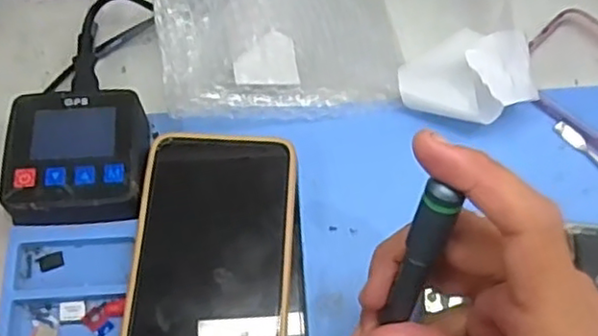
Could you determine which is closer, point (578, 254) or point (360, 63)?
point (578, 254)

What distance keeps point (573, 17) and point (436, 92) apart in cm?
11.8

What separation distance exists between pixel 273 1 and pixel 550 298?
230mm

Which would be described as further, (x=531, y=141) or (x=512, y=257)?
(x=531, y=141)

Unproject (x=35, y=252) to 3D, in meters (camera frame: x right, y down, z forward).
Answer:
(-0.139, 0.044, 0.345)

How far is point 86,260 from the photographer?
13.55 inches

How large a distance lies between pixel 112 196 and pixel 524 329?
20.7cm

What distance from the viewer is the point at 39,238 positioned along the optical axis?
0.347 metres

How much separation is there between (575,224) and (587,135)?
0.188 feet

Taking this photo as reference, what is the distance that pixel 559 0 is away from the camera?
43.7 cm

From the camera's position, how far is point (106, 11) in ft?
1.399

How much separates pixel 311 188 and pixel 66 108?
0.463ft

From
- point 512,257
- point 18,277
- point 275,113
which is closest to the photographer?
point 512,257

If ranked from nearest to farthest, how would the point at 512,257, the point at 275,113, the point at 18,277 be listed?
the point at 512,257 < the point at 18,277 < the point at 275,113

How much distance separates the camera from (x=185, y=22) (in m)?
0.365

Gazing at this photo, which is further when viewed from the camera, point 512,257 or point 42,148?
point 42,148

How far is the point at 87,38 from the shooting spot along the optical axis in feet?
1.299

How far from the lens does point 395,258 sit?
26.9 centimetres

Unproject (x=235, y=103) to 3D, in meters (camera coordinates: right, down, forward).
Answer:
(-0.036, -0.037, 0.372)

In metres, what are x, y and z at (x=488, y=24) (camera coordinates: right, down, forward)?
(0.125, -0.094, 0.430)

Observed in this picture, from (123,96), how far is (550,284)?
241 mm

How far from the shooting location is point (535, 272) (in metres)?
0.220

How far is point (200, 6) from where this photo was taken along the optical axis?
367 mm
